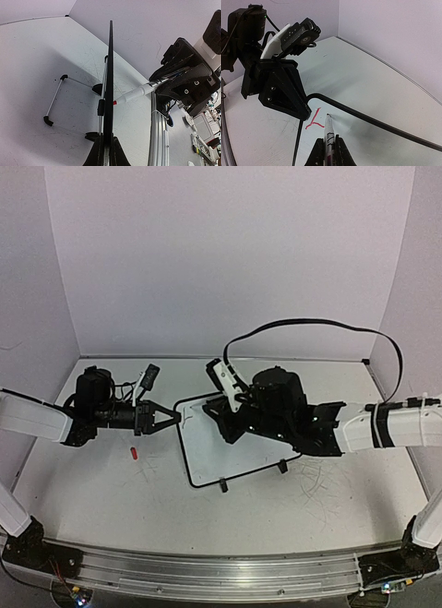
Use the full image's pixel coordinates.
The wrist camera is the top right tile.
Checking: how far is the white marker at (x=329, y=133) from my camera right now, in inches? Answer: I'd say 4.0in.
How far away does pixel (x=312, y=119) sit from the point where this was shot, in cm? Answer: I'd say 16.0cm.
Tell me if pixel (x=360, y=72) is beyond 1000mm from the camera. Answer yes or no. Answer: No
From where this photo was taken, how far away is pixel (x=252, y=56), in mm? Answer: It's about 173mm away.
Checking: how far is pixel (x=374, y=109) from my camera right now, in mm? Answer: Approximately 357mm.
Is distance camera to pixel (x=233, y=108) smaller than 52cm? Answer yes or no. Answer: Yes
